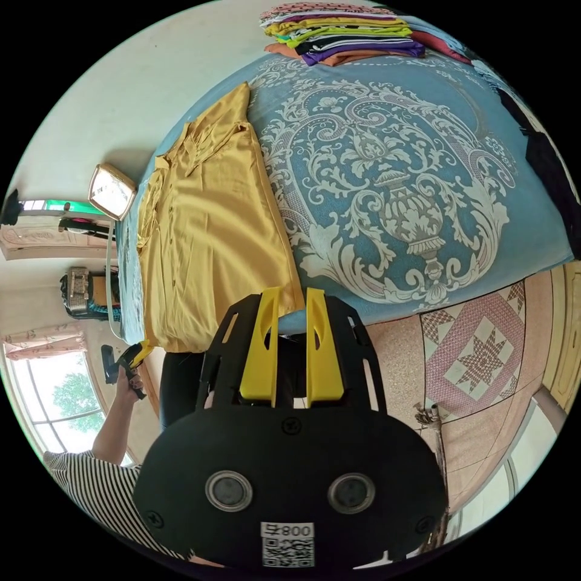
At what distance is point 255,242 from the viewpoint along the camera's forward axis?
0.255 meters

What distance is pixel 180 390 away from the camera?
1.249 feet

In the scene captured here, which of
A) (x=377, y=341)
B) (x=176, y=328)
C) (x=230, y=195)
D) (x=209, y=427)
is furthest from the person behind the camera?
(x=377, y=341)

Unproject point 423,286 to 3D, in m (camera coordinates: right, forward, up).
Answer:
(0.154, 0.164, 0.010)

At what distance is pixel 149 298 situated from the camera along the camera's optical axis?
19.93 inches

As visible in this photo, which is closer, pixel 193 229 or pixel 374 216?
pixel 374 216

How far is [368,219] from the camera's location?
0.608 feet

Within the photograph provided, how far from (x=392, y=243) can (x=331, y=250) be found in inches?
2.96

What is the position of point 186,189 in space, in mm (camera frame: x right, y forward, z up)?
(-300, 369, 297)

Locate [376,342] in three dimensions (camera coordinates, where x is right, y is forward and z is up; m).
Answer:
(0.398, 0.727, -0.224)

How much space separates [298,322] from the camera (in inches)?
9.73

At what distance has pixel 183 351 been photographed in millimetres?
411

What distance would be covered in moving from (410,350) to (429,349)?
0.095 metres

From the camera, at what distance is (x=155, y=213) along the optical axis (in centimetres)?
47.2

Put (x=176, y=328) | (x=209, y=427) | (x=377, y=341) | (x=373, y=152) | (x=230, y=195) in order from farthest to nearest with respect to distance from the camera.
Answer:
1. (x=377, y=341)
2. (x=176, y=328)
3. (x=230, y=195)
4. (x=373, y=152)
5. (x=209, y=427)

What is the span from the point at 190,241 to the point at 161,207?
1.070 ft

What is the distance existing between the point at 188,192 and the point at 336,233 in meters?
0.428

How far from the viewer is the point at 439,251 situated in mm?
147

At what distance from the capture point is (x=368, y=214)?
0.607 ft

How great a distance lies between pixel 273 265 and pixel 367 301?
5.30 inches

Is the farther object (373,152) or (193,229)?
(193,229)

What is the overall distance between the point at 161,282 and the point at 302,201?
0.495m

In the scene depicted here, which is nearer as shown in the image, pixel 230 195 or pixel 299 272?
pixel 299 272
